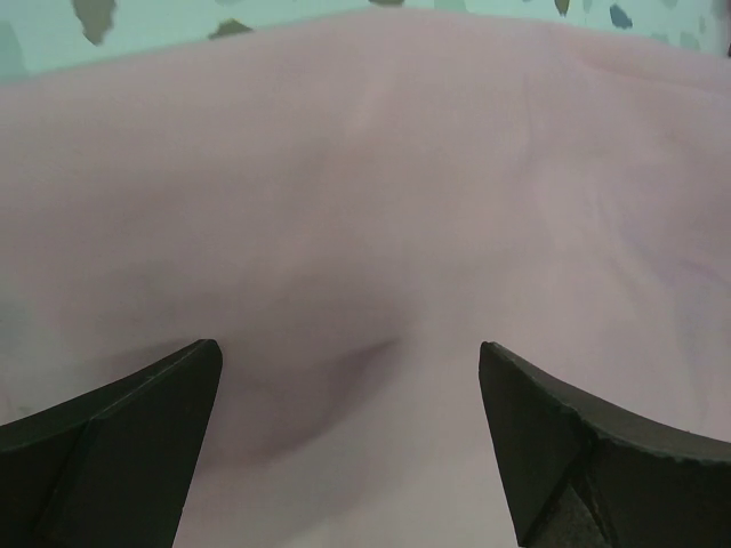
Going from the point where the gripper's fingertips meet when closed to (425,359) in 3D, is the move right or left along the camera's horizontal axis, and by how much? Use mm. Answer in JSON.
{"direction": "right", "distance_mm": 31}

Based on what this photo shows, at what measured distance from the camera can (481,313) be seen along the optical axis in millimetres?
199

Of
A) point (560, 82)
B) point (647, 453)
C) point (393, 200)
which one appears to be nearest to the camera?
point (647, 453)

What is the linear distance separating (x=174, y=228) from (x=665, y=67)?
24.9 cm

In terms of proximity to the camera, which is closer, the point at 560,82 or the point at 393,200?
the point at 393,200

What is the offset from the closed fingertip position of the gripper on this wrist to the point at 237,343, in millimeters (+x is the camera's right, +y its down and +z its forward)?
(-41, -1, 12)

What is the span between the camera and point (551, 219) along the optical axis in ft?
0.686

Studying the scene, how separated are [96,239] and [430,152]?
0.125m

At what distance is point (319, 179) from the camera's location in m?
0.165

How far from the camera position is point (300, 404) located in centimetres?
17.2

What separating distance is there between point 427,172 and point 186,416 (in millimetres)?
125

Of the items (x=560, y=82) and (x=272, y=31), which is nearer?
(x=272, y=31)

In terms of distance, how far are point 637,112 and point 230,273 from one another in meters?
0.213

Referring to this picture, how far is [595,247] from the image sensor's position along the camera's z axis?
0.728 ft

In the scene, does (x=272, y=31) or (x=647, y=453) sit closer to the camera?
(x=647, y=453)

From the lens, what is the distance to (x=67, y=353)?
0.458ft

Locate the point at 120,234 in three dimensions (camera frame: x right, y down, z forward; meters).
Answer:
(-0.081, -0.014, 0.142)

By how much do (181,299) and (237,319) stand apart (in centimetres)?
2.0

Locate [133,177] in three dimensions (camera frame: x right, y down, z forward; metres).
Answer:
(-0.077, -0.032, 0.142)

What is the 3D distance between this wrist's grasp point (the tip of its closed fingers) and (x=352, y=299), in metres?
0.031

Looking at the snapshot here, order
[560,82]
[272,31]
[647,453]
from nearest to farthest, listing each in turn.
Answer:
[647,453] < [272,31] < [560,82]

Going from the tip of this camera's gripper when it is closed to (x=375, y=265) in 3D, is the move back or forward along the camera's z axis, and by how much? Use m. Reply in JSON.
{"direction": "forward", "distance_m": 0.029}

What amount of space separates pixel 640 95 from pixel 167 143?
0.729ft

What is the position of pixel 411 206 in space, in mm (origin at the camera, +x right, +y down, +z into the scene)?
(16, -29, 181)

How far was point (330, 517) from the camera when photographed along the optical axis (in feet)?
0.595

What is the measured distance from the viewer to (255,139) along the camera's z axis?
6.10 inches

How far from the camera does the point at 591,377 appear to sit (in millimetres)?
230
